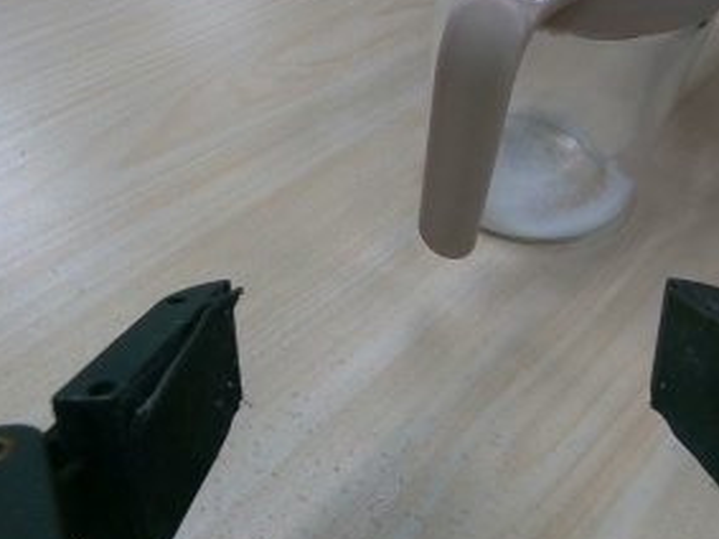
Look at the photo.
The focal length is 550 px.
how far is it the pitcher at <565, 128> to the spot at <57, 341>
Spell it out.

Sixteen centimetres.

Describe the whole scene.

A clear container with a beige handle stands on a light wood-grain surface near the top right. Dark gripper fingers reach in from the lower left and the right edge. Small specks are scattered over the surface between them.

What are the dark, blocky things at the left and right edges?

They are the fingers of a gripper.

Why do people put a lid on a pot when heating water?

A lid keeps heat and steam in, so the water boils sooner.

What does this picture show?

It shows an open gripper close to a see-through container with a handle on a pale wooden surface.

From where this photo was taken, how far away is the spot at <341, 232>? Spell it out.

Nineteen centimetres.

Give the depth of the spot at <199, 250> relative to the camera. Spell it out.

Nineteen centimetres.

From the camera's point of view, is the pitcher at <565, 128> or the spot at <69, 29> farther away?

The spot at <69, 29>.

